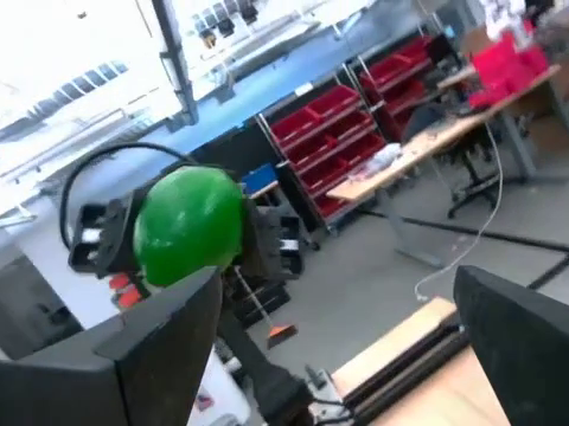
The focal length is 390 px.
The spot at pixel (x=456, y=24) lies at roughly 4.85 m from the camera.
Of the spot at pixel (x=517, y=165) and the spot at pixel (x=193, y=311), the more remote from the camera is the spot at pixel (x=517, y=165).
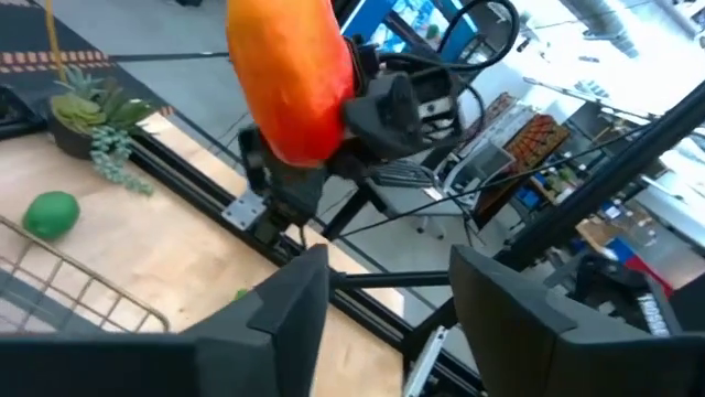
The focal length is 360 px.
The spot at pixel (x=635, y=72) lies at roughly 3.72 m from the camera.
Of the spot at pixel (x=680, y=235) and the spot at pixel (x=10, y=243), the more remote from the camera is the spot at pixel (x=680, y=235).
